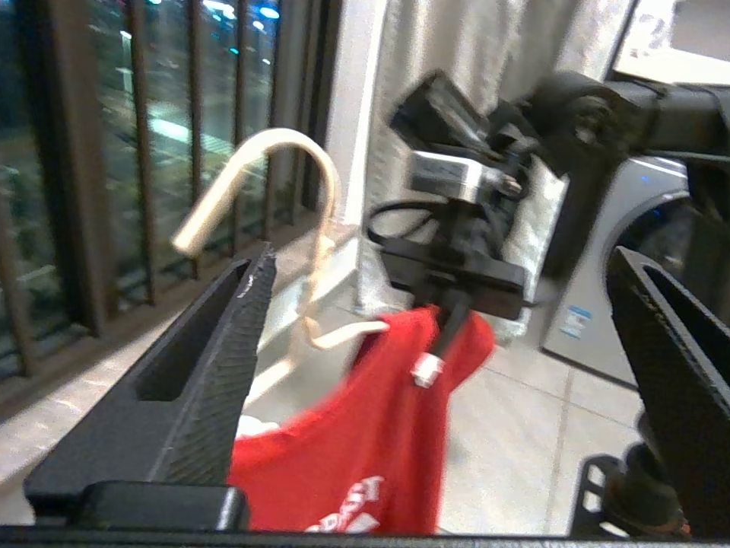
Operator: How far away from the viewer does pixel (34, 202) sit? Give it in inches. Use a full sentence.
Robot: The camera is separated from pixel (34, 202) by 31.5 in.
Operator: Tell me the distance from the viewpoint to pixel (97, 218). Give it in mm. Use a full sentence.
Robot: The camera sees pixel (97, 218) at a depth of 857 mm.
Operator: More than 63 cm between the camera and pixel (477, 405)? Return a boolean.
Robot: True
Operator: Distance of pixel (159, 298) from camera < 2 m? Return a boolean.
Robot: True
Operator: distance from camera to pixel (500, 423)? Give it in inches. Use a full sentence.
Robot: In this image, the depth of pixel (500, 423) is roughly 53.7 in.
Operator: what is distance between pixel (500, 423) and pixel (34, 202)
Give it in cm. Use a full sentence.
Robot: Pixel (34, 202) lies at a distance from pixel (500, 423) of about 118.4 cm.
